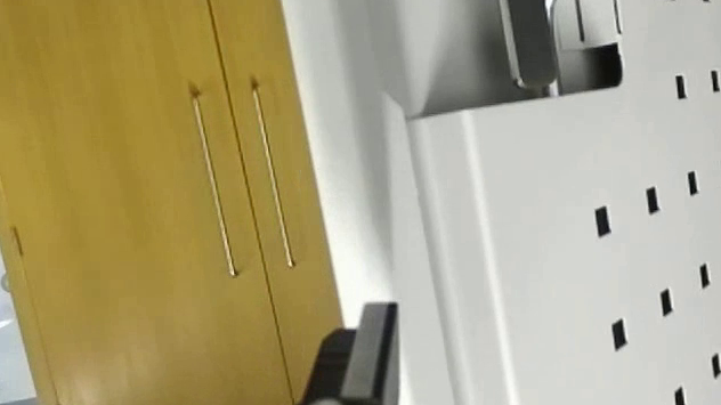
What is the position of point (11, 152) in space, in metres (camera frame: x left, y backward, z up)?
(1.282, -3.101, 0.183)

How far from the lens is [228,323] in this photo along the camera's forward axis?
9.969 ft

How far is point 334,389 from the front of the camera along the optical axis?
127mm

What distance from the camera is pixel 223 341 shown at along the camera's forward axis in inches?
120.06

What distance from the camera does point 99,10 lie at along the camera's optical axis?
2.99 meters

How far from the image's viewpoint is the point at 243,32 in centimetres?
292.2

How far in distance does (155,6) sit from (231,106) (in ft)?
1.45

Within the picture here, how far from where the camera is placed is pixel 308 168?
2940 millimetres

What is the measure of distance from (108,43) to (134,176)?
0.49 m

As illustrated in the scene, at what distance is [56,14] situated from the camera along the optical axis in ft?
9.90

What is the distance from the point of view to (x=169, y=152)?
9.848 ft

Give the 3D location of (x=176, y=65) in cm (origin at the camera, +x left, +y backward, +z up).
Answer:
(65.7, -296.6, 49.6)

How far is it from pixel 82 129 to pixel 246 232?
709 millimetres

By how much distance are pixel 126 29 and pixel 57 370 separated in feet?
4.38

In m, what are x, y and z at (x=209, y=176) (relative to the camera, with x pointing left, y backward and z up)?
(0.549, -2.992, 0.095)

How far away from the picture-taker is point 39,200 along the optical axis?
10.177ft
